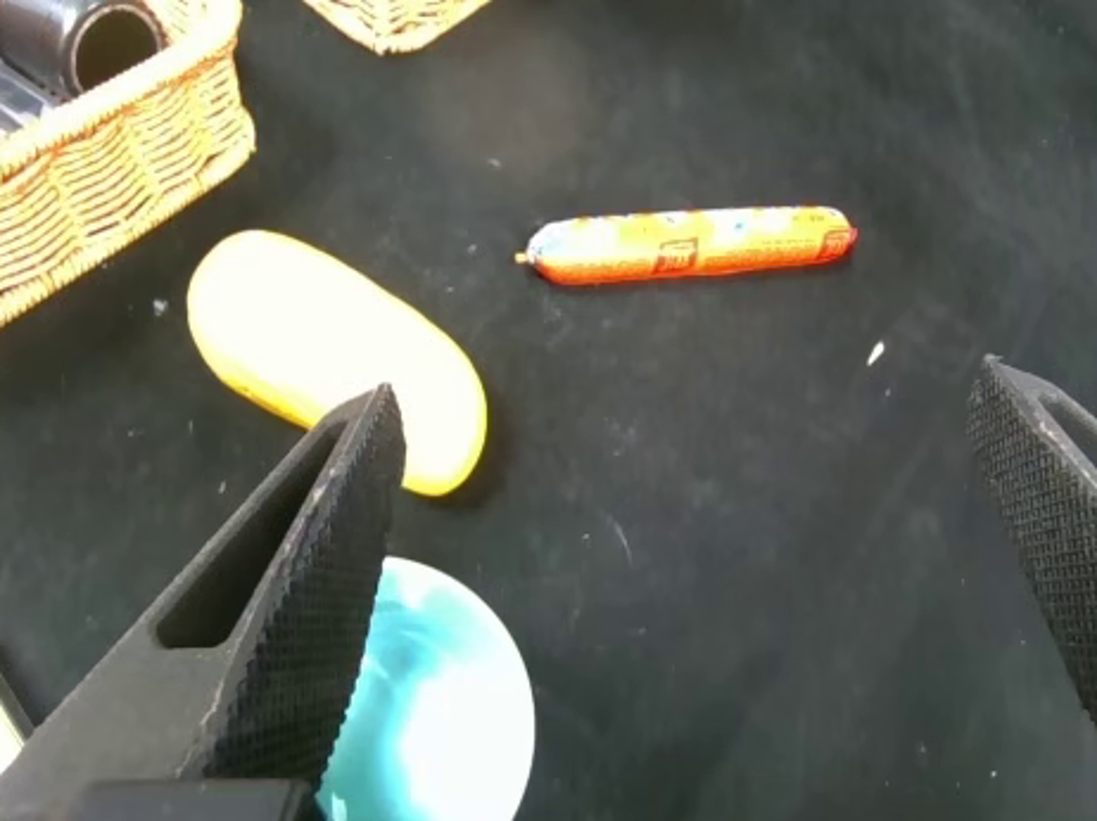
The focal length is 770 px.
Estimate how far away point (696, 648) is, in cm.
29.3
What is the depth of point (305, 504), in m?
0.092
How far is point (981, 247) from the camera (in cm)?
43.2
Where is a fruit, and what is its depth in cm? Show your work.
Pixel: (343, 357)
Endpoints: (193, 273), (485, 437)
Apparent size = √((485 - 193)² + (437 - 273)²) = 335 px
Physical size ≈ 11.3 cm
Depth = focal length · physical size / apparent size = 770 · 11.3 / 335 = 26.0 cm
